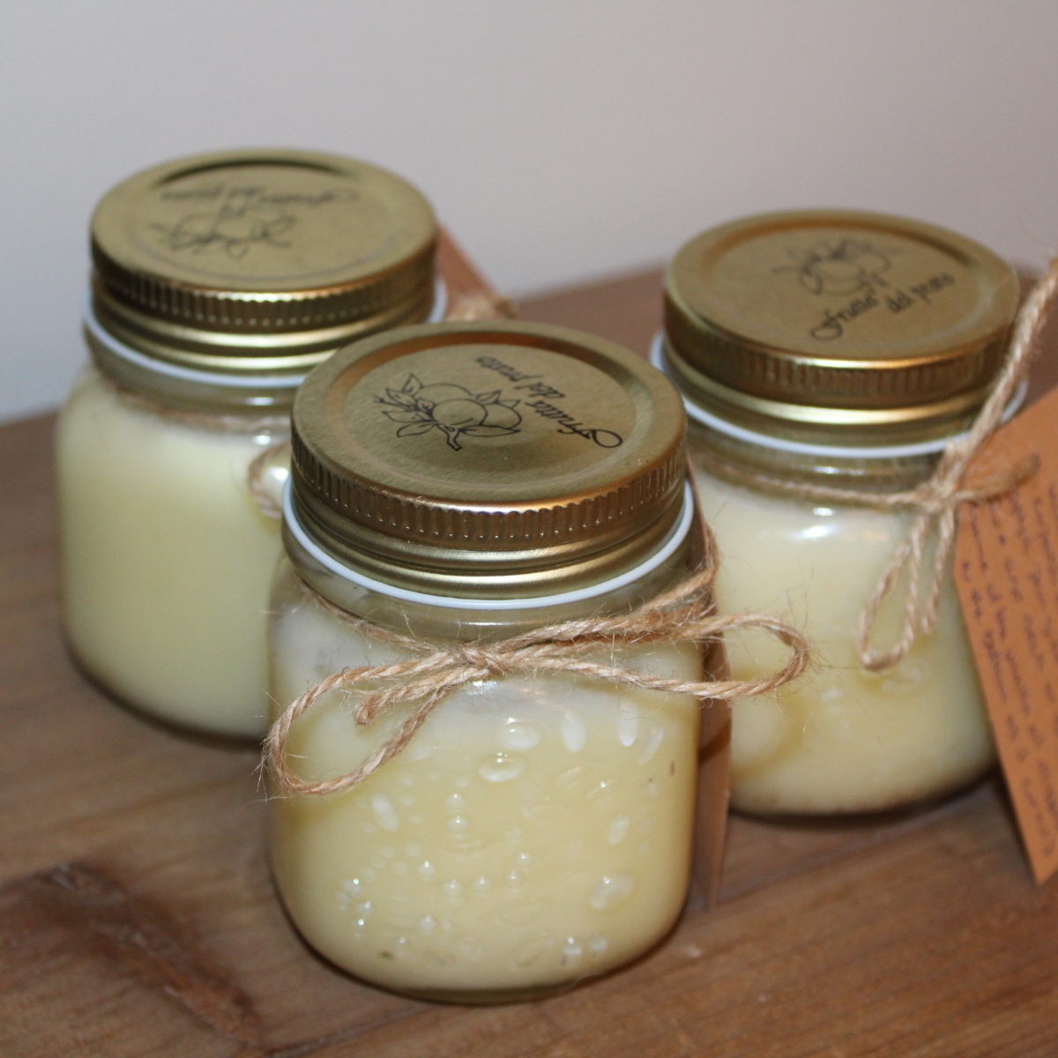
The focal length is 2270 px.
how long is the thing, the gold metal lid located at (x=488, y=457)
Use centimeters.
Around 6.6 cm long.
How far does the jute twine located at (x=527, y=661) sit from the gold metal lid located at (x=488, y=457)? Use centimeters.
Straight line: 3.7 cm.
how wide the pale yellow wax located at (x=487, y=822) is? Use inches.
I'd say 2.9 in.
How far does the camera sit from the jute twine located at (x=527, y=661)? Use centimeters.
37.1 cm or so.
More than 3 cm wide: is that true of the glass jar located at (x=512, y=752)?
yes
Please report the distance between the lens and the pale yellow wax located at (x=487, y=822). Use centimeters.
Looks like 38.8 cm.
